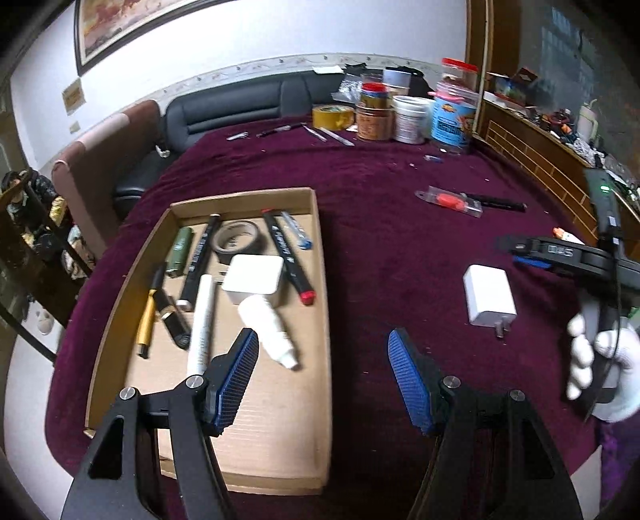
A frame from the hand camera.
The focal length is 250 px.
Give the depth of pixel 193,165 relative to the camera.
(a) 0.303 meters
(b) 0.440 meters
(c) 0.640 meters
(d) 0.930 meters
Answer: b
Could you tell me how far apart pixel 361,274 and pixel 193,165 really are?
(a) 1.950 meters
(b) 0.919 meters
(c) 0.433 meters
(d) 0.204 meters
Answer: c
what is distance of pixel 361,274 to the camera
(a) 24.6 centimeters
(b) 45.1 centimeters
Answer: a
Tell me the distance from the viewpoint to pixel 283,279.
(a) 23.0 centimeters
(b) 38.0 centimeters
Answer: a
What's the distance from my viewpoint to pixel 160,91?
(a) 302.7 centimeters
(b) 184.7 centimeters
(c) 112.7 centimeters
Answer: c
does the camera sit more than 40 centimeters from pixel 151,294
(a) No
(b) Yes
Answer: a
